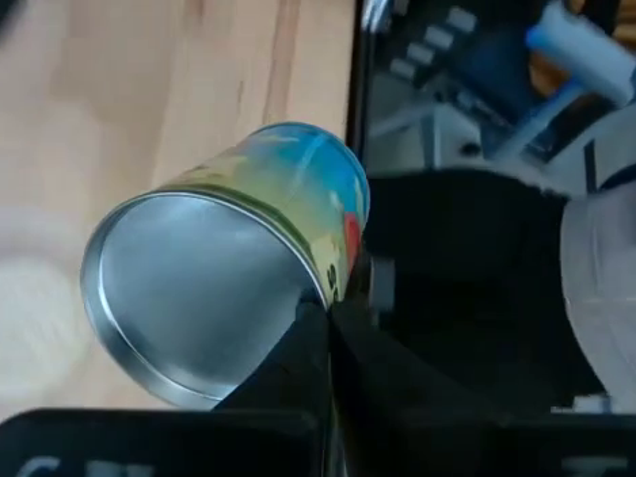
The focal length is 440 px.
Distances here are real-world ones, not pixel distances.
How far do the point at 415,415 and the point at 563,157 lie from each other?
49.33 inches

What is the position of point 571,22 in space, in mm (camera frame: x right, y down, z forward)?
(453, -389, 824)

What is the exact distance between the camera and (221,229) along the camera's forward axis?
0.134 metres

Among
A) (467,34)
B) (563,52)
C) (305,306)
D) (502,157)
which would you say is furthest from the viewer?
(502,157)

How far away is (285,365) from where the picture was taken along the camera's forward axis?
72mm

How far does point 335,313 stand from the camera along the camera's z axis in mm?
97

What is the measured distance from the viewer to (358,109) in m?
0.506

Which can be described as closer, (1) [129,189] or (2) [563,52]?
(1) [129,189]

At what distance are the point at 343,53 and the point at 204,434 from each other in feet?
1.756

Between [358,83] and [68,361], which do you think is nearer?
[68,361]

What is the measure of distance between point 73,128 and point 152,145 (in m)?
0.066

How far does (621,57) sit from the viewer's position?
2.851ft

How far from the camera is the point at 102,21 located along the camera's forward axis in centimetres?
38.8

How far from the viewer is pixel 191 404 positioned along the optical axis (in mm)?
133

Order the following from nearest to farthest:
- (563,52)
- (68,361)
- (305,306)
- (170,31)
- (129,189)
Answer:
(305,306) → (68,361) → (129,189) → (170,31) → (563,52)

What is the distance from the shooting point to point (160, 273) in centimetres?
13.4

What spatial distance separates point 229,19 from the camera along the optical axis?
451 mm

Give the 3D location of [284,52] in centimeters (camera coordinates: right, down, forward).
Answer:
(-3.8, -20.2, 47.6)

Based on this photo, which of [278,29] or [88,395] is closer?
[88,395]

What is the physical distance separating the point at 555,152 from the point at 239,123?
95.7cm

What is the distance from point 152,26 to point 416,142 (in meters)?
1.367

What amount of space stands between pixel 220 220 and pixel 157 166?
0.285 meters

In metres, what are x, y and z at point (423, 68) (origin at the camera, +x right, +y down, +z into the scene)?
(0.175, -0.285, 0.750)
